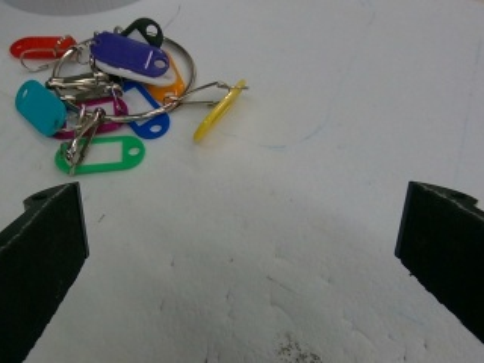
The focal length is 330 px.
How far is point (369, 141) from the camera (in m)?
0.180
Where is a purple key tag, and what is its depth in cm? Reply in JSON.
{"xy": [129, 55], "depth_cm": 19.3}
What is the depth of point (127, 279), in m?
0.145
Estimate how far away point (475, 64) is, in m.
0.210
